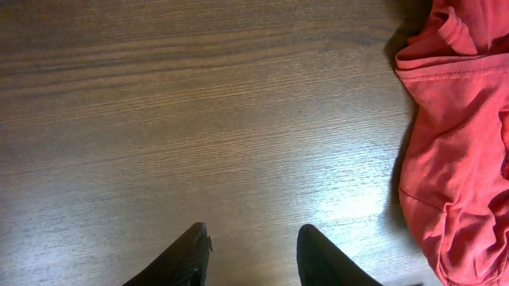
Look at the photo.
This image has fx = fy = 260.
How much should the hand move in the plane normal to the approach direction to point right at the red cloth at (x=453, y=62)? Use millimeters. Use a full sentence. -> To center the red cloth at (x=453, y=62) on the tool axis, the gripper moves 168 mm to the right and 43 mm up.
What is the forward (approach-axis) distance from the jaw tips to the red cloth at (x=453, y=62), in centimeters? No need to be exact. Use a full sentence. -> To be level with the red cloth at (x=453, y=62), the gripper must still advance 15 cm.
